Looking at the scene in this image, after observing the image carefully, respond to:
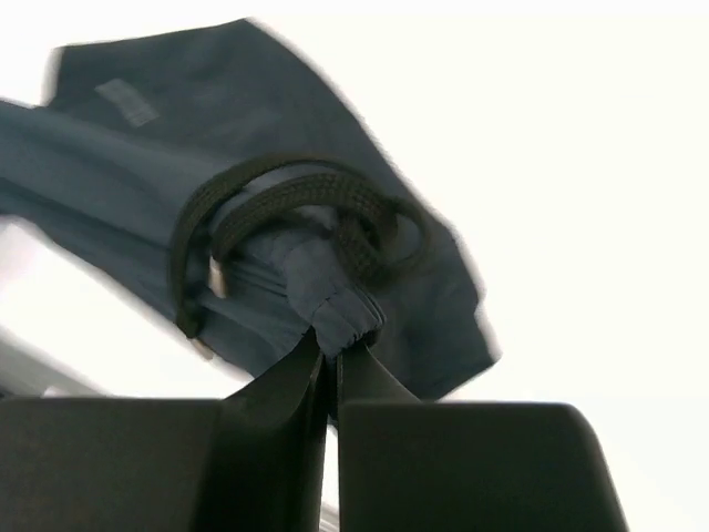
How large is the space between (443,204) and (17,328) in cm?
44.4

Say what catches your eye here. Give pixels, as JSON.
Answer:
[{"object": "drawstring", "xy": [294, 196]}, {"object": "bunched waistband", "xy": [334, 302]}]

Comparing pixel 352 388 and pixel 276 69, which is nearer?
pixel 352 388

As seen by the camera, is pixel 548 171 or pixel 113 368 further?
pixel 113 368

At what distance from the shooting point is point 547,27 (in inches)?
12.50

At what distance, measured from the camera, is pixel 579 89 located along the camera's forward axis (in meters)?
0.32

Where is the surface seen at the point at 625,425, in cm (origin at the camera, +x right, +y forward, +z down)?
(20.5, 32.6, 11.6)

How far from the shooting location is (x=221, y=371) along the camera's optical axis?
1.294 feet

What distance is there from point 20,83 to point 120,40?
0.12 meters

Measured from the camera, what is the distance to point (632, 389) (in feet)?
1.06

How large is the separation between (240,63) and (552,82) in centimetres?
24.6

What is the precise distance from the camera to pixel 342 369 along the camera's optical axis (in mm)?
94

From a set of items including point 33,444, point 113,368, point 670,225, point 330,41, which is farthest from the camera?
point 113,368

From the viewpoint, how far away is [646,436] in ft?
1.06

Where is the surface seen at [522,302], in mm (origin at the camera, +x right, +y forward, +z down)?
(130, 335, 23)

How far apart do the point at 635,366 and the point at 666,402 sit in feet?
0.11

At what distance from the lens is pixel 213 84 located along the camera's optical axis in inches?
14.14

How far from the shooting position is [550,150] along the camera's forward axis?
1.060 ft
